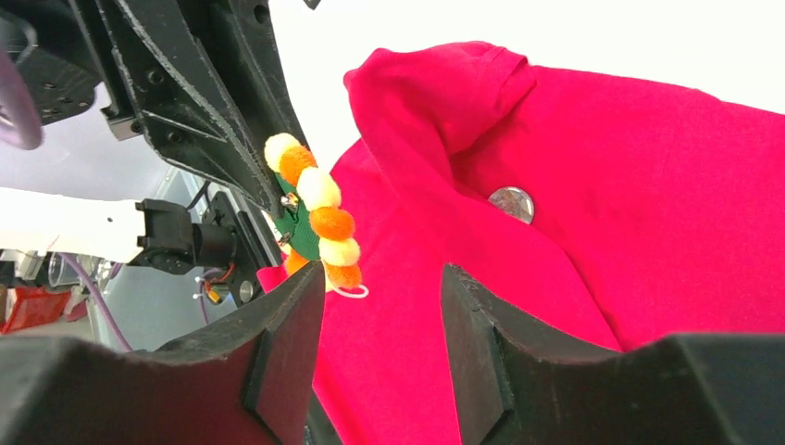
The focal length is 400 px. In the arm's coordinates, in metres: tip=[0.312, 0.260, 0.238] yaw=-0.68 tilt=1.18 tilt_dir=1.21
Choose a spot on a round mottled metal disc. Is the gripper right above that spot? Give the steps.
Round mottled metal disc: at (514, 201)
Spot straight below the gripper: (546, 286)
Error right in the image ≈ -0.027 m
Error up in the image ≈ 0.075 m
Image right, in the arm's axes = (cos(yaw), sin(yaw)) = (cos(-0.68), sin(-0.68)) = (0.778, -0.629)
Image up, in the arm's axes = (-sin(yaw), cos(yaw)) = (0.629, 0.778)
Move = error right × image right + error up × image up = -0.027 × (0.778, -0.629) + 0.075 × (0.629, 0.778) = (0.026, 0.075) m
Target = tip + move = (0.312, 0.260) + (0.026, 0.075) = (0.338, 0.335) m
Length of the move = √(0.026² + 0.075²) = 0.079 m
Lined up (within 0.02 m)? 0.079 ≥ 0.02, so no
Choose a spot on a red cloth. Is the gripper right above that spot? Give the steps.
Red cloth: at (644, 162)
Spot straight below the gripper: (546, 286)
Error right in the image ≈ 0.074 m
Error up in the image ≈ 0.090 m
Image right, in the arm's axes = (cos(yaw), sin(yaw)) = (cos(-0.68), sin(-0.68)) = (0.778, -0.629)
Image up, in the arm's axes = (-sin(yaw), cos(yaw)) = (0.629, 0.778)
Move = error right × image right + error up × image up = 0.074 × (0.778, -0.629) + 0.090 × (0.629, 0.778) = (0.114, 0.023) m
Target = tip + move = (0.312, 0.260) + (0.114, 0.023) = (0.426, 0.283) m
Length of the move = √(0.114² + 0.023²) = 0.116 m
Lined up (within 0.02 m)? 0.116 ≥ 0.02, so no
